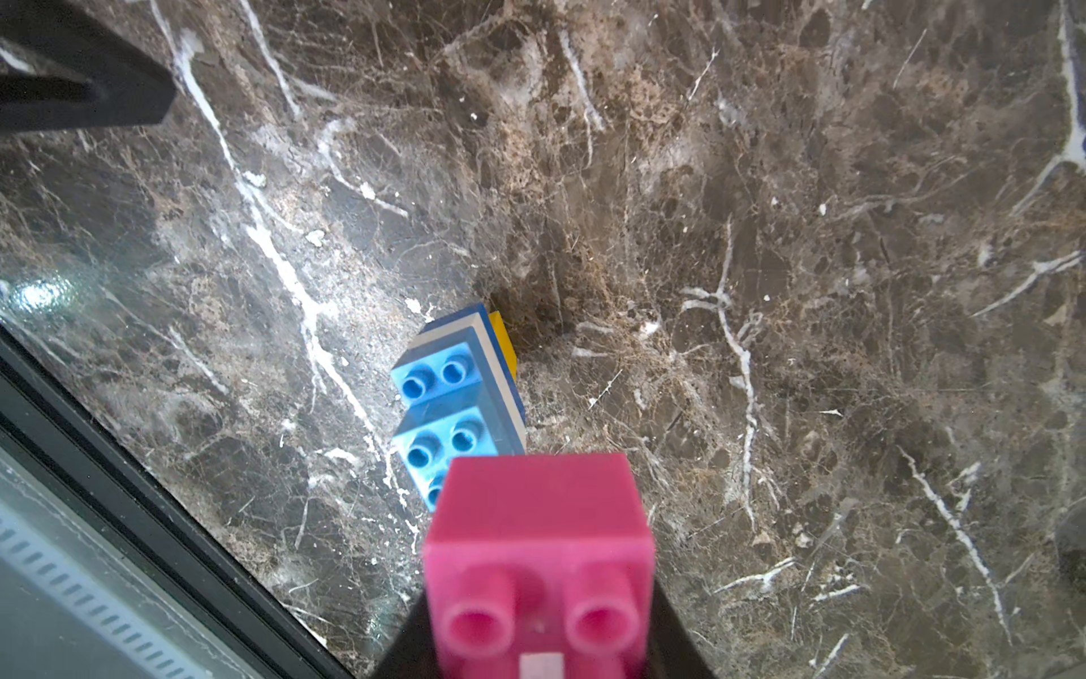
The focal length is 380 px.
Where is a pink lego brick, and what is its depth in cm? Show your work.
Pixel: (537, 550)
Edges: (423, 566), (654, 566)
Apparent size = 654 − 423 = 231 px
Real size ≈ 3.5 cm
Distance from the camera = focal length × real size / apparent size = 380 × 3.5 / 231 = 5.8 cm
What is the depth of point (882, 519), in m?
0.306
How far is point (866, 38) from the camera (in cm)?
20.1
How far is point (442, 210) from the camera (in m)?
0.216
